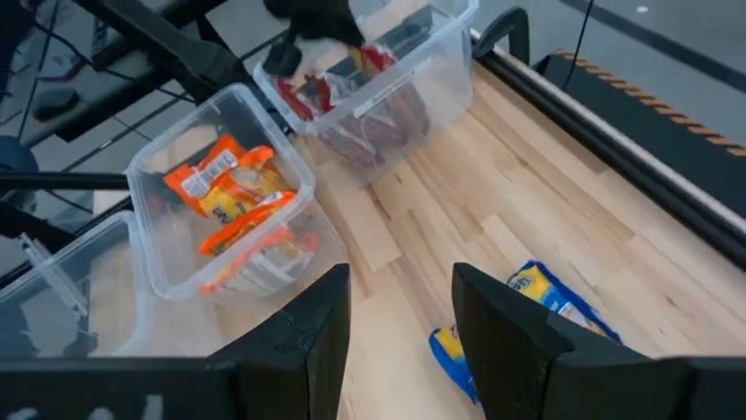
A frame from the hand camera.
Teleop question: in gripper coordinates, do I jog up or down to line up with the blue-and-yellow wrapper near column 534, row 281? down
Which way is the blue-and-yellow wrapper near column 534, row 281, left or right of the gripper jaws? right
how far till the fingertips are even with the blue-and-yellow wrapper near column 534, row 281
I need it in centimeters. 22.0
